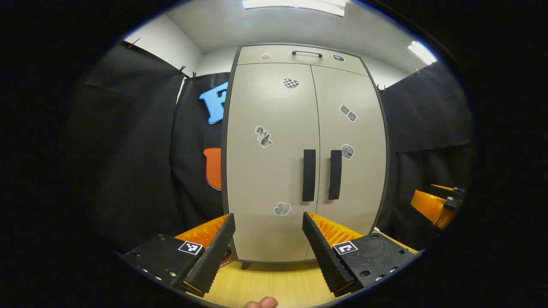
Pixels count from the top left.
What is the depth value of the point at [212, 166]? 81.2 cm.
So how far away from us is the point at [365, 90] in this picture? 36.8 cm.
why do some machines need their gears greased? grease cuts down friction and wear so the gears run smoothly and last longer.
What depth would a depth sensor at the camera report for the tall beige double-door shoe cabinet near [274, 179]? 34.7 cm.
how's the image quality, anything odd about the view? fisheye distortion with dark, rounded edges
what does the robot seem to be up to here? probably approaching a cabinet to open it
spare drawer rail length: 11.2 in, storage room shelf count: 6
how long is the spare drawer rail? 11.2 in
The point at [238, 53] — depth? 36.2 cm.
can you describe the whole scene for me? a tall beige cabinet with two doors, dark handles and a few stickers stands in front of the camera, with black curtains or sheets on either side. two black and orange gripper jaws with printed markers reach in from the bottom. there's also a blue letter-like shape and an orange-red shape on the left, and bright lights on the ceiling.
